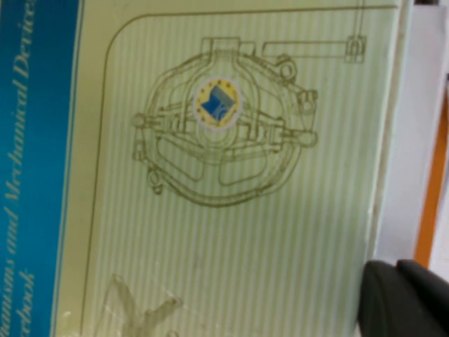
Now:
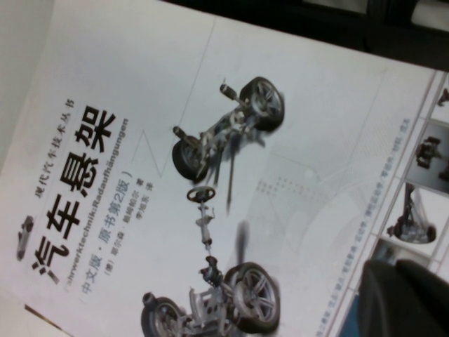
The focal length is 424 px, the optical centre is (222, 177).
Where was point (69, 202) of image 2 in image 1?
out of view
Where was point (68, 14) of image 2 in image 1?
out of view
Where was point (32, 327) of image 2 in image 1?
out of view
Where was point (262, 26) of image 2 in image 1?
out of view
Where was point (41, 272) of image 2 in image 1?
out of view
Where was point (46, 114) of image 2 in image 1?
out of view
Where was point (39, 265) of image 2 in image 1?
out of view
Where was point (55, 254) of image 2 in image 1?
out of view
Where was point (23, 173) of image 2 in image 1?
out of view
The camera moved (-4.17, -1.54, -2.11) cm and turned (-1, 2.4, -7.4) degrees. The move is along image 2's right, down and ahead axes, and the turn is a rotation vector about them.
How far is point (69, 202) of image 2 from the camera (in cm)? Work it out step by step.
Match in image 1: out of view, so can't triangulate
Estimated depth: about 24.0 cm
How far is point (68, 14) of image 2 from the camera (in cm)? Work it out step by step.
Match in image 1: out of view, so can't triangulate
Estimated depth: about 24.6 cm
